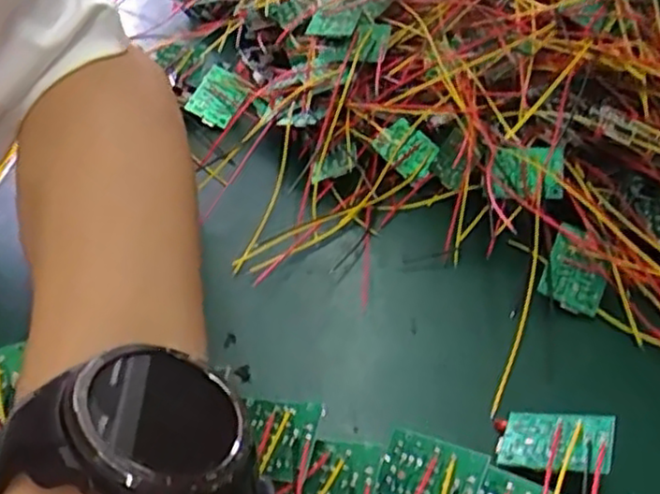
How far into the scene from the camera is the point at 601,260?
0.997 ft

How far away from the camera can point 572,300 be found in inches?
11.81

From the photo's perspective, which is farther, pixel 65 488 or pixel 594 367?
pixel 594 367

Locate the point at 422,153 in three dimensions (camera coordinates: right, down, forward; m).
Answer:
(0.049, -0.049, 0.369)

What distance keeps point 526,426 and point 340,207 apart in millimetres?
143

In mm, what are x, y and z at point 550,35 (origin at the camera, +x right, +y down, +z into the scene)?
(103, -99, 327)

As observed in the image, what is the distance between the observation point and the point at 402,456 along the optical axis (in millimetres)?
234

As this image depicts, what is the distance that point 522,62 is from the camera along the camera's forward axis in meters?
0.344

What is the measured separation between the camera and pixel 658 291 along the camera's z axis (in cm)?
30.1

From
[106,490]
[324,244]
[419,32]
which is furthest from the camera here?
[419,32]

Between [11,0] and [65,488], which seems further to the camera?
[11,0]

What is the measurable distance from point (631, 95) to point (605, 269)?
0.361 feet

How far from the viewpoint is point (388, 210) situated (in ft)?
1.153

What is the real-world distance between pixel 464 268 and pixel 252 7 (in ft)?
0.759

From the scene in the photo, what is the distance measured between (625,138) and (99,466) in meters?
0.267

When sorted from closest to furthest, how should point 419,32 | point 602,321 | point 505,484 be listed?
point 505,484
point 602,321
point 419,32

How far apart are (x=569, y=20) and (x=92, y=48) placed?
0.227 meters

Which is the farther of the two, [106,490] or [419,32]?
[419,32]

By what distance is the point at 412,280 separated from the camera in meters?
0.309

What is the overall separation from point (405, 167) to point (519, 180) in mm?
62

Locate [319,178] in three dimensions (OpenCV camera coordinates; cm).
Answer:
(-0.5, -3.5, 35.9)

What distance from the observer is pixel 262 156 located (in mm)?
375

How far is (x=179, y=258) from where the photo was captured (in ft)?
0.828
